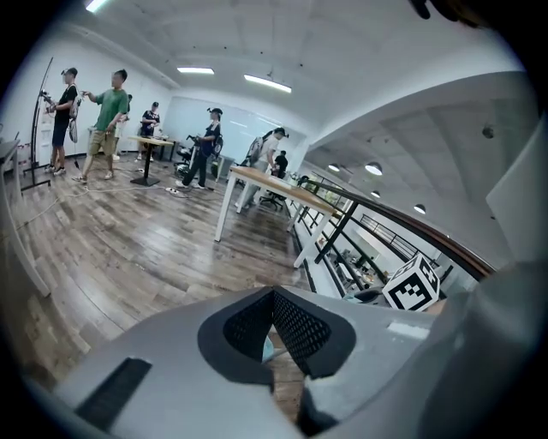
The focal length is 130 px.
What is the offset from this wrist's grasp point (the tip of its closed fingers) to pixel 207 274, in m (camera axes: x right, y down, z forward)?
(-0.516, 0.362, 0.782)

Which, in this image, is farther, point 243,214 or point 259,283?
point 243,214

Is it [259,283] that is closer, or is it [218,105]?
[259,283]

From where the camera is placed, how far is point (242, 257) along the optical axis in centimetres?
123.6

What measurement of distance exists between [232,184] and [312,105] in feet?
14.072

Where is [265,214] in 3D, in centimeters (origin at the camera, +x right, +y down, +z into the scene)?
(-16.1, -12.4, 261.0)

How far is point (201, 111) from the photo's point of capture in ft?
11.147

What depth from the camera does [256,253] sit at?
138.6 cm

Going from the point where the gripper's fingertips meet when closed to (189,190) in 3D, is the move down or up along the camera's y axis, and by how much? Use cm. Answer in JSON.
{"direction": "up", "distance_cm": 61.3}

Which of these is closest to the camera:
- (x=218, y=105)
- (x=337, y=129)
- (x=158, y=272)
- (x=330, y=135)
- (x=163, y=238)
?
(x=158, y=272)

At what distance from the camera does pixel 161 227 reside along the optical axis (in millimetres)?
1066

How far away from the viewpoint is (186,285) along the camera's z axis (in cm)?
73.4

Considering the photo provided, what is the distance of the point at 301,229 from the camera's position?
7.595 ft

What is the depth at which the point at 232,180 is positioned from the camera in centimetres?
103.5

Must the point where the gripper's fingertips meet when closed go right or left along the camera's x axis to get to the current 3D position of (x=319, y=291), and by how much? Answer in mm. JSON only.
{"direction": "right", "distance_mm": 430}

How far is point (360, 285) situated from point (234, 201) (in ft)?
8.140

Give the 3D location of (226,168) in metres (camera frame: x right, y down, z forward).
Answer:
(-1.528, -1.696, 3.883)

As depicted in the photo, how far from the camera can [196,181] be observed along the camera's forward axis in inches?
108.76

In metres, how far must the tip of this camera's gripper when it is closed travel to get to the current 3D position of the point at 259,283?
1.053

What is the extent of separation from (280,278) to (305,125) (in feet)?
14.834

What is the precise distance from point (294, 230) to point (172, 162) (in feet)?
15.112

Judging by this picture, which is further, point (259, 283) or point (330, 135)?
point (330, 135)

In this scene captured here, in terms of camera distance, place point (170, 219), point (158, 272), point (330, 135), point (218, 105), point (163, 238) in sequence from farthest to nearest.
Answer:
1. point (218, 105)
2. point (330, 135)
3. point (170, 219)
4. point (163, 238)
5. point (158, 272)

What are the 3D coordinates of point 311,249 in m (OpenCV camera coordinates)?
(0.521, 0.405, 1.739)

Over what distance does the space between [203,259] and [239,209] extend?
3.911 ft

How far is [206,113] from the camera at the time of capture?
344.1 cm

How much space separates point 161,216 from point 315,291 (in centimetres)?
182.0
